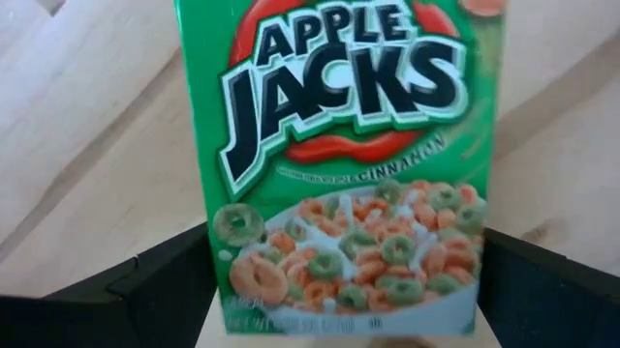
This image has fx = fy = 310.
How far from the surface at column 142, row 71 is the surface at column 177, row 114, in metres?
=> 0.019 metres
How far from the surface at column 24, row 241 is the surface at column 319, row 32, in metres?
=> 0.160 metres
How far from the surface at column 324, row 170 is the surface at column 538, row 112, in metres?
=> 0.086 metres
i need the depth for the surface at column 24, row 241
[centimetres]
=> 13.9 centimetres
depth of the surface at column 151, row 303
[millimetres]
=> 65 millimetres
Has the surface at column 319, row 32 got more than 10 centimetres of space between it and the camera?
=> no
